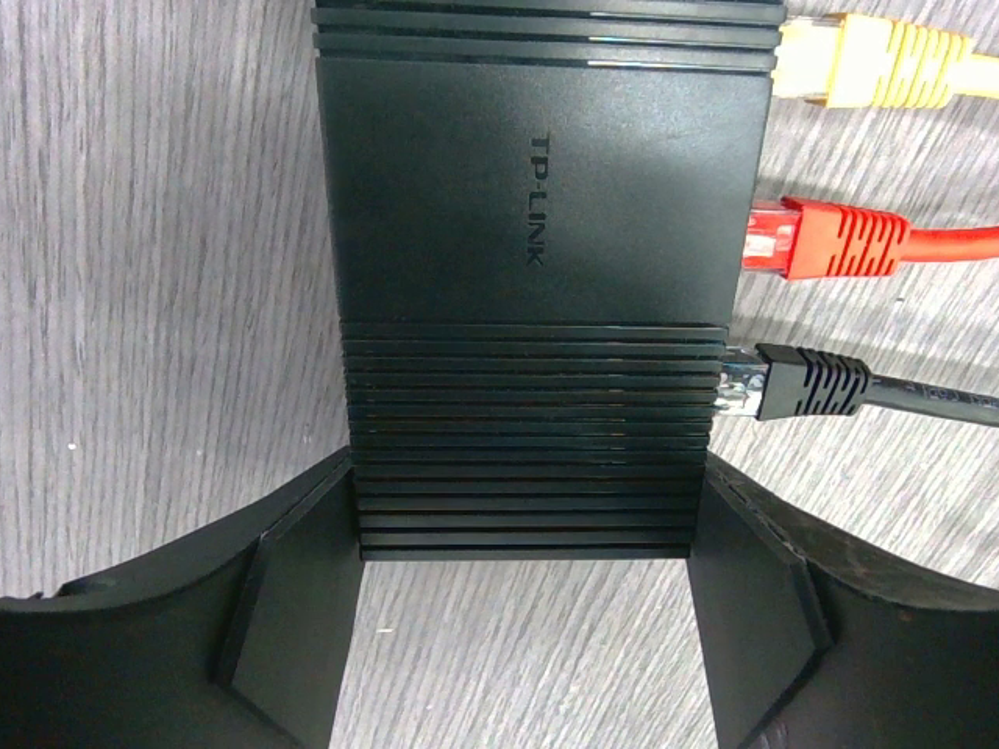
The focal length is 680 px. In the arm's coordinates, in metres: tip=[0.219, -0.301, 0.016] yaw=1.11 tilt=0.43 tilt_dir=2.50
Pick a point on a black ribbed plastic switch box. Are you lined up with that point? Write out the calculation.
Black ribbed plastic switch box: at (547, 125)
Going straight down, the gripper lands at: (520, 459)
Error right in the picture ≈ 0.003 m
Error up in the picture ≈ 0.072 m
Picture right, in the arm's axes = (cos(yaw), sin(yaw)) = (cos(1.11), sin(1.11)) = (0.445, 0.896)
Picture up, in the arm's axes = (-sin(yaw), cos(yaw)) = (-0.896, 0.445)
Move = error right × picture right + error up × picture up = 0.003 × (0.445, 0.896) + 0.072 × (-0.896, 0.445) = (-0.063, 0.035) m
New position = tip + move = (0.219, -0.301) + (-0.063, 0.035) = (0.156, -0.266) m
Length of the move = √((-0.063)² + 0.035²) = 0.072 m
Lined up (within 0.02 m)? 0.072 ≥ 0.02, so no
